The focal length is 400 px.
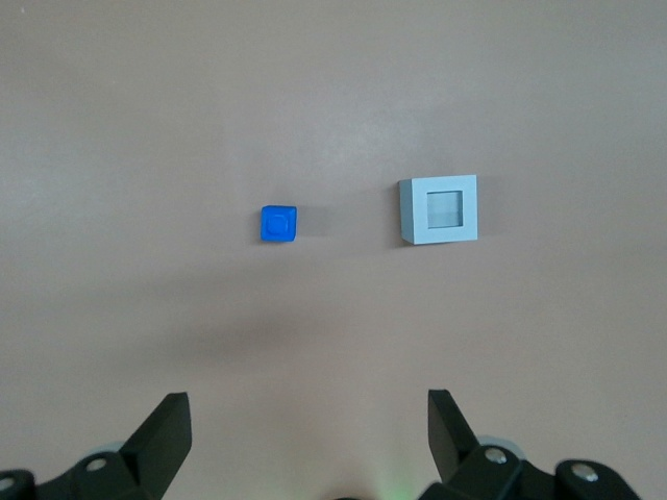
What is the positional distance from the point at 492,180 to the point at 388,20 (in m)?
0.286

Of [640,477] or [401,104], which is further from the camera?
[640,477]

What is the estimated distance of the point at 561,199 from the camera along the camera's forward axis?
2.099 feet

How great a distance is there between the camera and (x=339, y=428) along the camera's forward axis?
0.674m

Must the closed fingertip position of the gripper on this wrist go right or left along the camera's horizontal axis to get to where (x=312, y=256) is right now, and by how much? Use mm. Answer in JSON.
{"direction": "left", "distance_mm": 31}

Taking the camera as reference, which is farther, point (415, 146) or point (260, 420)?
point (260, 420)

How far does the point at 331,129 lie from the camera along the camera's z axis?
0.600 m

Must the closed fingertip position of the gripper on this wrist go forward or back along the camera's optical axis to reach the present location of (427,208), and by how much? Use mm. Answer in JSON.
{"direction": "forward", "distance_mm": 395}

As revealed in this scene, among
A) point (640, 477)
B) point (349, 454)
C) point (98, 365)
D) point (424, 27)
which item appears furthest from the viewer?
point (640, 477)

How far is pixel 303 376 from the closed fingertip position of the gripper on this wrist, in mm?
525

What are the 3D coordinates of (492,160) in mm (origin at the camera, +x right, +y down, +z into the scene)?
(240, -140, 623)

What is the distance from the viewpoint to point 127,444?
10.7 cm

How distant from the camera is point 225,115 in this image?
58.7 cm

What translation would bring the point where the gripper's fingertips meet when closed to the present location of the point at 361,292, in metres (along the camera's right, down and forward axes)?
(0.046, 0.013, 0.486)

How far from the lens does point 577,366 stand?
685 mm

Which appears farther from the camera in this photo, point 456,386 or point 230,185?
point 456,386

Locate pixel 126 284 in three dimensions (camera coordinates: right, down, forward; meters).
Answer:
(-0.326, 0.053, 0.615)

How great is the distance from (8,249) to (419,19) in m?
0.699

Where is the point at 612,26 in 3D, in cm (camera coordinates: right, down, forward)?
(41.5, -34.0, 60.3)

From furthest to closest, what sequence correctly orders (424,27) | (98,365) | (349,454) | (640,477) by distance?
(640,477), (349,454), (98,365), (424,27)

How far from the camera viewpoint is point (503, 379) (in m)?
0.679

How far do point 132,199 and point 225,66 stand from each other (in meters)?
0.239

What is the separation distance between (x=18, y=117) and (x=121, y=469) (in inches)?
26.01

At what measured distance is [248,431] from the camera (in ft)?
2.180

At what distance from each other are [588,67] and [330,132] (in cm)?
40.9

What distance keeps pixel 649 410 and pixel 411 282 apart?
1.642 ft

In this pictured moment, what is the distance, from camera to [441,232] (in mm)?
549
